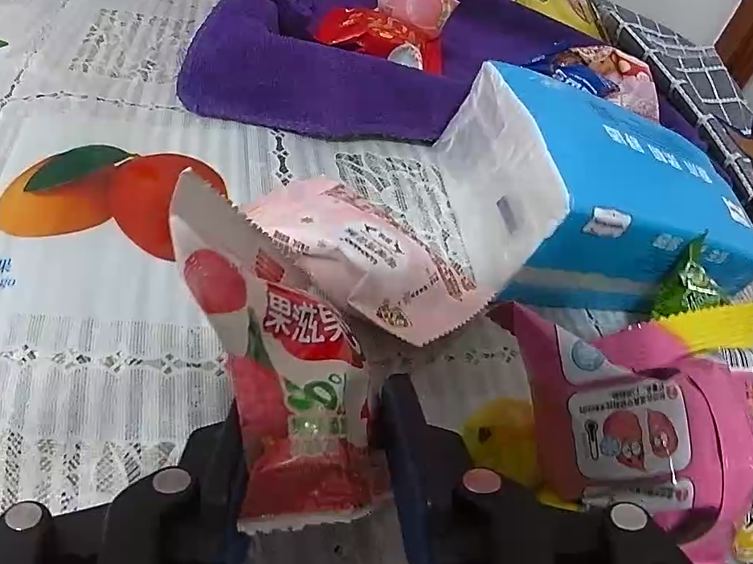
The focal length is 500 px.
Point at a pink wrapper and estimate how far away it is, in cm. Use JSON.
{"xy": [366, 260], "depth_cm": 14.2}
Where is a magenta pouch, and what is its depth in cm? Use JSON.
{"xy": [638, 420], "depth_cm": 8.8}
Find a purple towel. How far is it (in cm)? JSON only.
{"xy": [254, 65], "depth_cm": 18.7}
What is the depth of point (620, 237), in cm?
14.4
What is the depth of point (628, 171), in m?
0.150
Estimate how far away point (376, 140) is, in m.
0.217
